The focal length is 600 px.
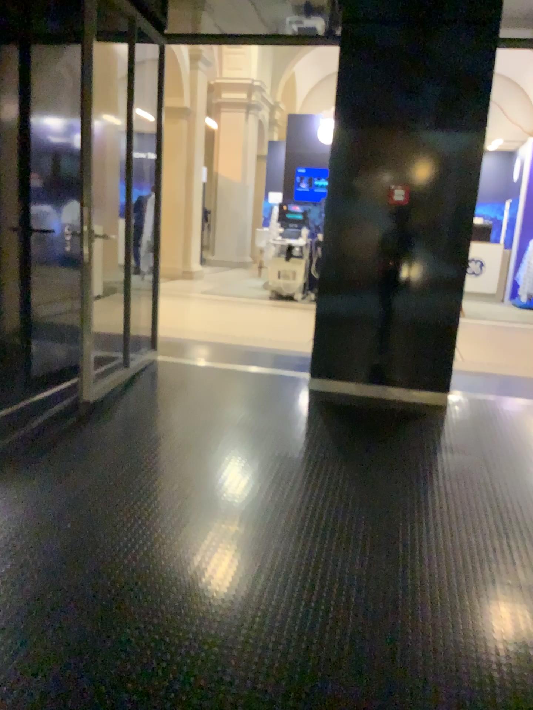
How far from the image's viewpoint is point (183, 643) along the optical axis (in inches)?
76.7

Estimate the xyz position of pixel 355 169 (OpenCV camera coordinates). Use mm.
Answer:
(630, -1249, 4184)

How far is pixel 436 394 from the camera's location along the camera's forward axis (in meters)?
4.37

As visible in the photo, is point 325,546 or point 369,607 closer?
point 369,607

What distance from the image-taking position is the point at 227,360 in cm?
499

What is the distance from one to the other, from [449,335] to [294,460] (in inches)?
67.4

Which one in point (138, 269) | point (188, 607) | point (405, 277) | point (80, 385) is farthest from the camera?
point (138, 269)

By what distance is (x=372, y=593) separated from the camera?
88.3 inches

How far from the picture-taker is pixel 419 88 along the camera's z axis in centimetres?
396

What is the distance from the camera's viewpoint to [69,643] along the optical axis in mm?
1921

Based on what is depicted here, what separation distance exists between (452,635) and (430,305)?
2586 millimetres

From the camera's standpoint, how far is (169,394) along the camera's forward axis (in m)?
4.20

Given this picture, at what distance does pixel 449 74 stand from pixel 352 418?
232 centimetres

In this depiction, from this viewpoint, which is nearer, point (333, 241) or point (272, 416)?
point (272, 416)

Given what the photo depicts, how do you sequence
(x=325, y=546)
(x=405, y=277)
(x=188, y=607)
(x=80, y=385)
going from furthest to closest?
1. (x=405, y=277)
2. (x=80, y=385)
3. (x=325, y=546)
4. (x=188, y=607)

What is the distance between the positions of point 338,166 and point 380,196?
371 millimetres

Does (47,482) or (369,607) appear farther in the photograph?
(47,482)

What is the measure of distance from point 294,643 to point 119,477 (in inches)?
53.5

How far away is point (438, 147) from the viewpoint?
13.3 feet

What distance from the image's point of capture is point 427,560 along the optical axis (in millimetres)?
2465

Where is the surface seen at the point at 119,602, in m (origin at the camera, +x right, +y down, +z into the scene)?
(-0.52, 0.91, 2.12)

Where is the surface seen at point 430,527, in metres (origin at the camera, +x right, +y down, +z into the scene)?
(0.75, 0.82, 2.72)

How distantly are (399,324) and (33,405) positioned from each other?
100 inches
